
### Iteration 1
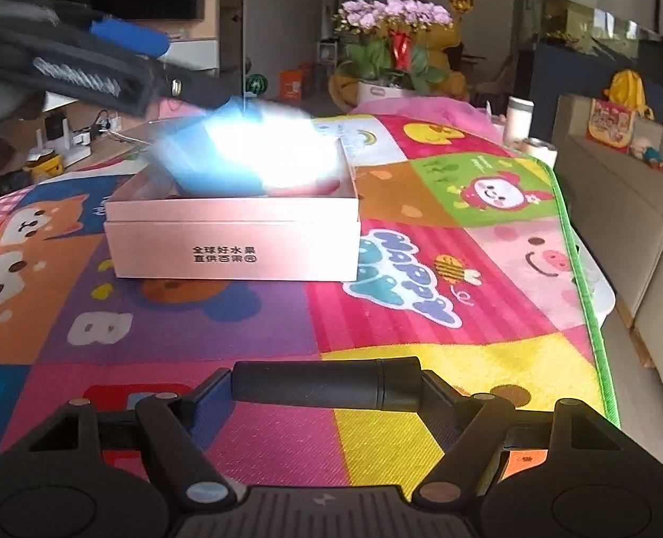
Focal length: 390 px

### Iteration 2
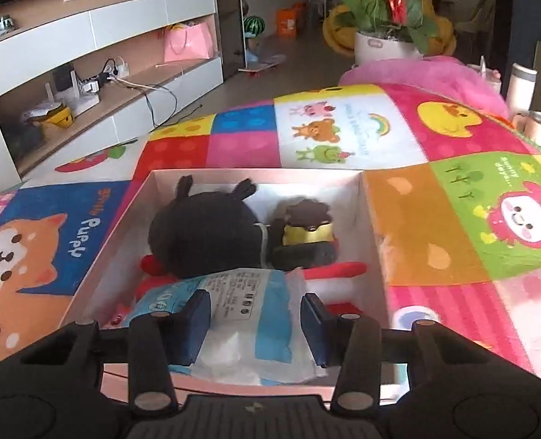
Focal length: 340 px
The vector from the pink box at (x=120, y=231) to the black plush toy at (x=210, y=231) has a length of eight centimetres.
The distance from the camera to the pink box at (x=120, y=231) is twenty-five centimetres.
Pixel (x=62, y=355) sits seven centimetres from the camera.
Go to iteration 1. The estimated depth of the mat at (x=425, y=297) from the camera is thirty-one centimetres.
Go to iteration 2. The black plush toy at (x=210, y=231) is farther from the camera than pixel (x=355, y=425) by nineteen centimetres.
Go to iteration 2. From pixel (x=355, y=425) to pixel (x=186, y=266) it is twenty-one centimetres.
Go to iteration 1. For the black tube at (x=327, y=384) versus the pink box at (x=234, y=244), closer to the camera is the black tube.
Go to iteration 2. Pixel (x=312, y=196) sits thirty centimetres from the camera.
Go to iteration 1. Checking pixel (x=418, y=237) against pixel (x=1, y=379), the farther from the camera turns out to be pixel (x=418, y=237).
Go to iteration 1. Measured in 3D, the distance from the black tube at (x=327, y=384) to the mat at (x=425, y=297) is twenty centimetres.
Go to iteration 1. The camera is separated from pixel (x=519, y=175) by fifty-five centimetres.
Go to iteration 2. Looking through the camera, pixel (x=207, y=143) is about forty-eight centimetres away.
